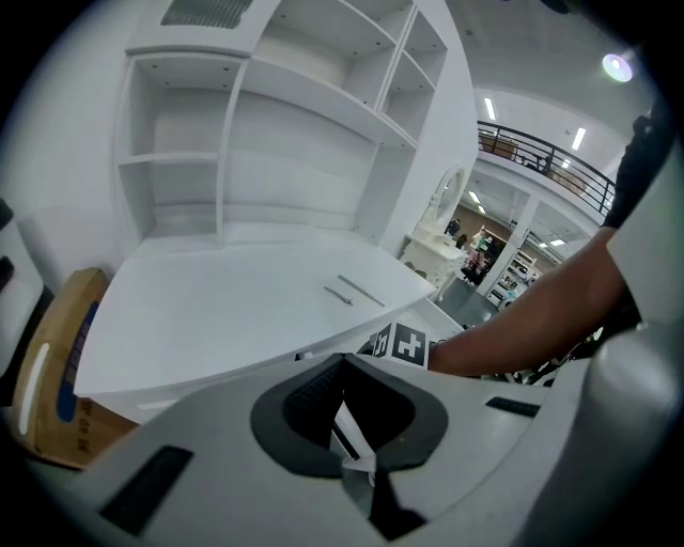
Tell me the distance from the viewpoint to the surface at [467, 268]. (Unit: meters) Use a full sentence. The distance from the camera to the surface at [467, 268] comes out to 3.367 m.
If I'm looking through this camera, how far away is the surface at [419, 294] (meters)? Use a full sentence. Looking through the camera, the surface at [419, 294] is about 0.533 m away.
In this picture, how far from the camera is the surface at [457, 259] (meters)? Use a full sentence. Measured from the camera, the surface at [457, 259] is 1.434 m away.
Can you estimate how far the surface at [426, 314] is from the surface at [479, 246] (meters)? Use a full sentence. The actual distance between the surface at [479, 246] and the surface at [426, 314] is close to 4.732 m.
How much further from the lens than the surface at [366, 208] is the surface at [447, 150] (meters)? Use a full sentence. The front-to-back separation from the surface at [366, 208] back to the surface at [447, 150] is 0.176 m.
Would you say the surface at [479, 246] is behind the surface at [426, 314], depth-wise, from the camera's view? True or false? True.
